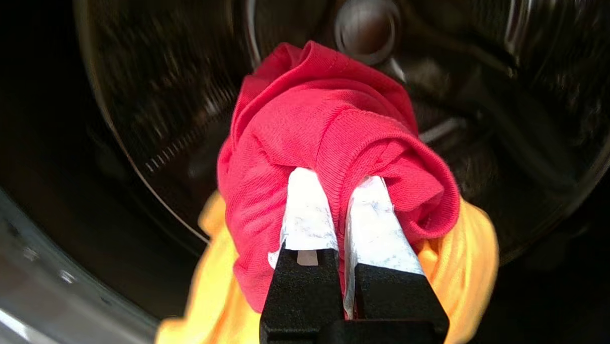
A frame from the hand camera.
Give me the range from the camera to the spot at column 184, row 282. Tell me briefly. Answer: Around 311 millimetres.
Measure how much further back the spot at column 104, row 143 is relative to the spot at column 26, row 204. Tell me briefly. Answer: by 67 millimetres
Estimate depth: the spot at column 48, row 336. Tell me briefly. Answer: 294 millimetres or so.
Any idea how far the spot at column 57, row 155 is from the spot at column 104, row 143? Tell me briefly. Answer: Straight line: 46 millimetres.
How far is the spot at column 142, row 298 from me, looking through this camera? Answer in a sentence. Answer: The depth is 283 millimetres.
